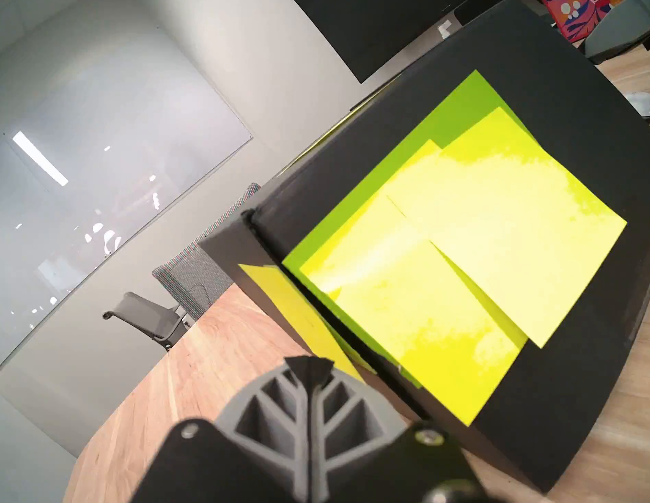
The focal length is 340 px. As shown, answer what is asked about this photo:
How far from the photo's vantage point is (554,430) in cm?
11.0

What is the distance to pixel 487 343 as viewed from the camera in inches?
4.29

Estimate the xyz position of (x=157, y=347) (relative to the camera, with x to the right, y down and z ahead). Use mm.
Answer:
(-1277, 722, 2398)

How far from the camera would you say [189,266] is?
0.994 meters

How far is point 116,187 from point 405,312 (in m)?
2.753

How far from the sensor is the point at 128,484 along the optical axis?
0.356 metres

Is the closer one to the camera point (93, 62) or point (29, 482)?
point (29, 482)

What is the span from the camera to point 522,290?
0.370 ft

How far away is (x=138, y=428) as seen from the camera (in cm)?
49.5

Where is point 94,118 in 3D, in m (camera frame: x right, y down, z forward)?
(-1.701, -1.015, 2.259)

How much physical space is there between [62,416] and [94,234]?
136.9 cm

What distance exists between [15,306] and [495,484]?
9.478 ft

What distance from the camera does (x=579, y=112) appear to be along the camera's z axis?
0.517ft

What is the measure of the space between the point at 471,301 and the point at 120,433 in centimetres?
68.8

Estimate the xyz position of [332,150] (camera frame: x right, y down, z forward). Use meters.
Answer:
(0.003, -0.038, 0.126)

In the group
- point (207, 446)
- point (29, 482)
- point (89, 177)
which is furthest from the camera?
point (89, 177)

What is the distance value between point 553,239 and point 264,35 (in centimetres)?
222.5

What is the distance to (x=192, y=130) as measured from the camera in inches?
101.92

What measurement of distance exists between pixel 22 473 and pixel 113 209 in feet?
5.964

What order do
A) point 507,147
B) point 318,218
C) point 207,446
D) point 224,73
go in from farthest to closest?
point 224,73 > point 507,147 > point 318,218 > point 207,446

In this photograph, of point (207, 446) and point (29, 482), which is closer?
point (207, 446)

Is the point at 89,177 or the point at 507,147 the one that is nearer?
the point at 507,147

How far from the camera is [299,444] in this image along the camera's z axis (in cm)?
7.6
